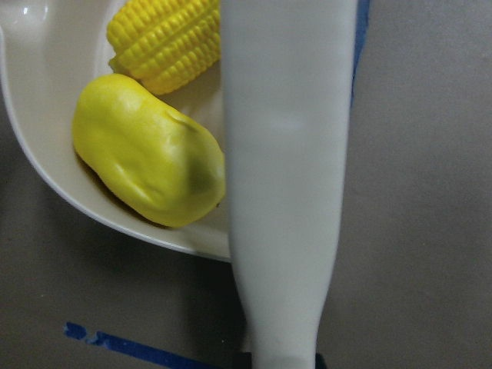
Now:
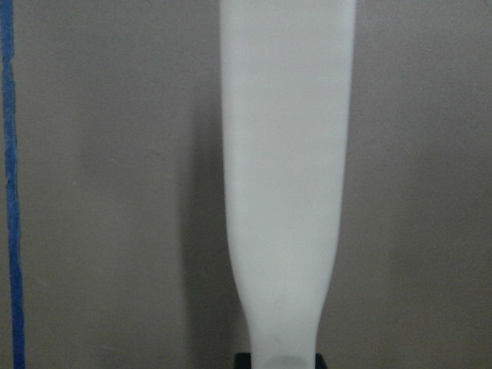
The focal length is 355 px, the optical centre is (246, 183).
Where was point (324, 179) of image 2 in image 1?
moved
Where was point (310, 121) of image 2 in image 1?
moved
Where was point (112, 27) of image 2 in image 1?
out of view
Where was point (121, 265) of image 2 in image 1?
[467, 186]
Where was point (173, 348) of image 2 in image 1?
out of view
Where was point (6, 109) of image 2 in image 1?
out of view
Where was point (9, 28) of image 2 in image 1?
out of view
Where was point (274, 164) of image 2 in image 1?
moved
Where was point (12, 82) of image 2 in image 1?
out of view
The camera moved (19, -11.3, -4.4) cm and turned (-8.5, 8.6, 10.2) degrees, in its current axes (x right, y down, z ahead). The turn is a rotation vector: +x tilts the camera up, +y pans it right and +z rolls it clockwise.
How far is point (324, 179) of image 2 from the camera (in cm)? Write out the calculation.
In image 1: it moved, so can't triangulate
Depth ≈ 11.1 cm
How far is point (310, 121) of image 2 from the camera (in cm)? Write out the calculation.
In image 1: it moved, so can't triangulate
Depth ≈ 10.6 cm
